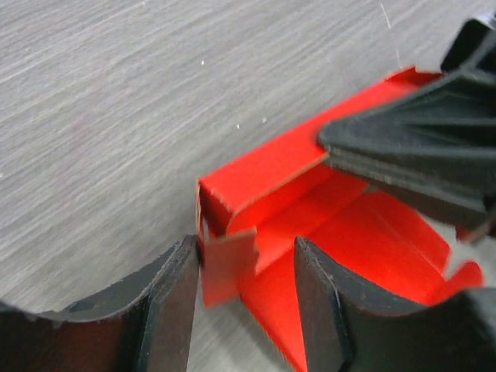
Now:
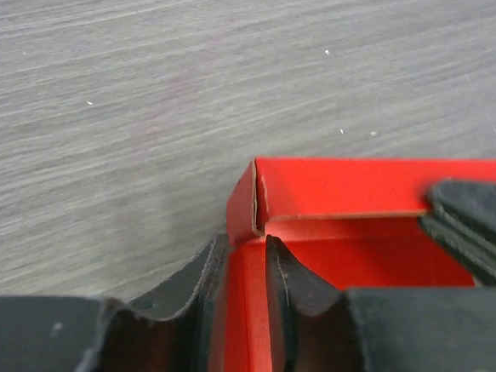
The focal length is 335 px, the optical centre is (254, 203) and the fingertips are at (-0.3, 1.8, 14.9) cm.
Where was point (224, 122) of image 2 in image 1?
[135, 151]
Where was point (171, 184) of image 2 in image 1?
[108, 222]
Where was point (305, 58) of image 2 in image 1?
[186, 74]
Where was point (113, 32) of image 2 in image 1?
out of view
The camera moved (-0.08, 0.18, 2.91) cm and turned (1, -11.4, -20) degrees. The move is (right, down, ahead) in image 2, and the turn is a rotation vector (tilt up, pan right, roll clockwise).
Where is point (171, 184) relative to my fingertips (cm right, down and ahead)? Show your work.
Match in image 1: (108, 222)
Lens distortion: small, but the point shifts too little to triangulate reliably
Depth ≈ 18.9 cm
Right of the camera = (x - centre x) · depth / focal length = (171 - 254) · 18.9 / 335 = -4.7 cm
Down from the camera = (y - centre y) · depth / focal length = (184 - 203) · 18.9 / 335 = -1.1 cm
Offset = (right, down, depth) - fingertips = (-4.7, -1.1, 18.9) - (-0.3, 1.8, 14.9) = (-4.4, -2.9, 4.0) cm
Between the fingers? no
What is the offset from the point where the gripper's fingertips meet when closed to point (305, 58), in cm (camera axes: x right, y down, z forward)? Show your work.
Match in image 1: (186, 74)
Lens distortion: small
With the camera's turn undone = (186, 74) rotated by (-1, 11.4, 20) degrees = (299, 78)
Disparity in y = 78 - 58 = 20 px
Pixels from centre = 78 - 203 = -125 px
Depth = (focal length · move down - pixels from centre · move ahead) / disparity = (335 · 0.18 - (-125) · 2.91) / 20 = (60.3 - (-363.75)) / 20 = 424.05 / 20 = 21.2 cm
Right of the camera = (x - centre x) · depth / focal length = (305 - 254) · 21.2 / 335 = 3.2 cm
Down from the camera = (y - centre y) · depth / focal length = (58 - 203) · 21.2 / 335 = -9.2 cm
Offset = (right, down, depth) - fingertips = (3.2, -9.2, 21.2) - (-0.3, 1.8, 14.9) = (3.5, -11.0, 6.3) cm
Between the fingers? no
